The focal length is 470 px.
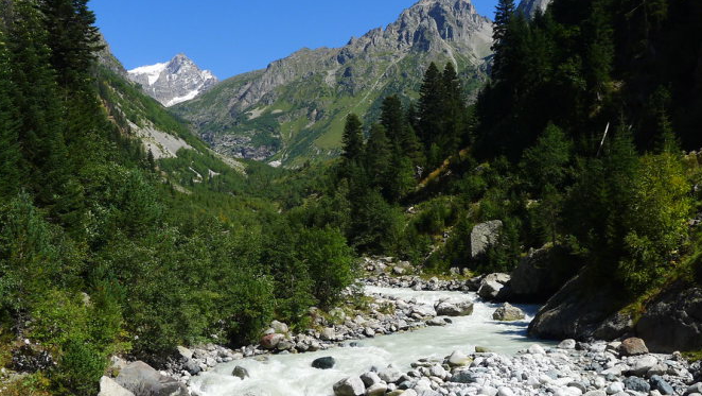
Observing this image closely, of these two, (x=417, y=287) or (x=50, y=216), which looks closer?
(x=50, y=216)

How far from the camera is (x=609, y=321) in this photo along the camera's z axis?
2333cm

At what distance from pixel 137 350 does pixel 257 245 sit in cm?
1419

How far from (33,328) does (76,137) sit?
26949 millimetres

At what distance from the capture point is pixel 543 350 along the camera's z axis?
22382mm

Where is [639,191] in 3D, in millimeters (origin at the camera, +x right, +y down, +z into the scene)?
(14552, -315, 23009)

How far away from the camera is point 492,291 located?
144 ft

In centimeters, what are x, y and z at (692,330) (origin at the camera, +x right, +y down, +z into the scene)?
(1412, 548, 1877)

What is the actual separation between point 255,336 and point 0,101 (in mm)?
23401

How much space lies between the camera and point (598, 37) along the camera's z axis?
63525 mm

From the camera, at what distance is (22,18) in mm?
45349

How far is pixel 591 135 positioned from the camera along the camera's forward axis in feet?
199

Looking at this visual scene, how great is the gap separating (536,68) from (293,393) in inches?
2517

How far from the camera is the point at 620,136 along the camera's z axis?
135 feet

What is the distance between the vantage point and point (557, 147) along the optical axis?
6081 cm

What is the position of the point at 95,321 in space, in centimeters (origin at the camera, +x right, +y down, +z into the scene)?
(-1127, 545, 2130)

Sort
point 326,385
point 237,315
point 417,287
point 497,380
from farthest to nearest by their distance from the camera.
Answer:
1. point 417,287
2. point 237,315
3. point 326,385
4. point 497,380

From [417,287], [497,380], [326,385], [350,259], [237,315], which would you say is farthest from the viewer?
[417,287]

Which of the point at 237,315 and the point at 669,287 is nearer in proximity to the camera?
the point at 669,287

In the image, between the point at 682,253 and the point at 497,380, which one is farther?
the point at 682,253

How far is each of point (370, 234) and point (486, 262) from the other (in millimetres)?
23336

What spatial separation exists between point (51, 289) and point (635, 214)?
2873 centimetres

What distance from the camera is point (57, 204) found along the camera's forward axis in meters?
35.2
